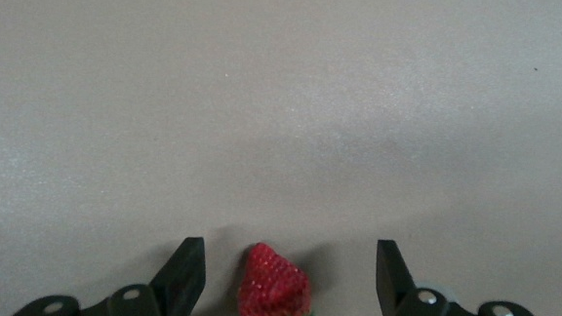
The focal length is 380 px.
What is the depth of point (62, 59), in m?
0.160
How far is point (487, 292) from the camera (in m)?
0.197
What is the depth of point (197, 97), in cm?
17.2
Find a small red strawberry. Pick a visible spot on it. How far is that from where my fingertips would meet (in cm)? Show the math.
Where the fingertips would meet: at (290, 268), depth ≈ 16.4 cm
Small red strawberry: at (274, 295), depth ≈ 14.7 cm
Forward = object depth − fingertip depth = 14.7 − 16.4 = -1.7 cm
Right of the fingertips ≈ -0.5 cm
Down from the fingertips ≈ 0.4 cm
Total distance = √(forward² + right² + down²) = √((-1.7)² + (-0.5)² + 0.4²) = 1.8 cm
